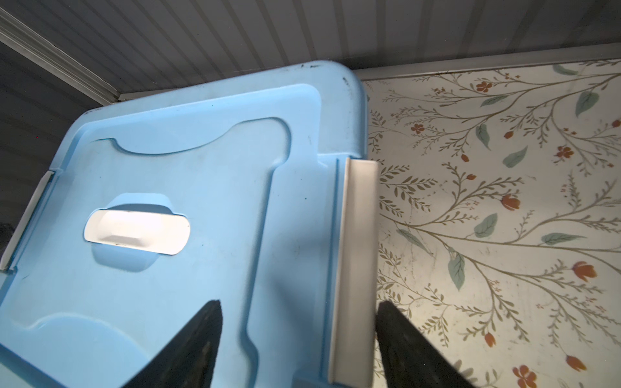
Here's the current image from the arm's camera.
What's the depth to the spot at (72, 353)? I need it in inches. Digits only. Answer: 5.6
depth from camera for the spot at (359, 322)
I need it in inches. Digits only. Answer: 3.5
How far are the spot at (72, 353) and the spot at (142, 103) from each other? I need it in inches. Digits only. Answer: 7.4
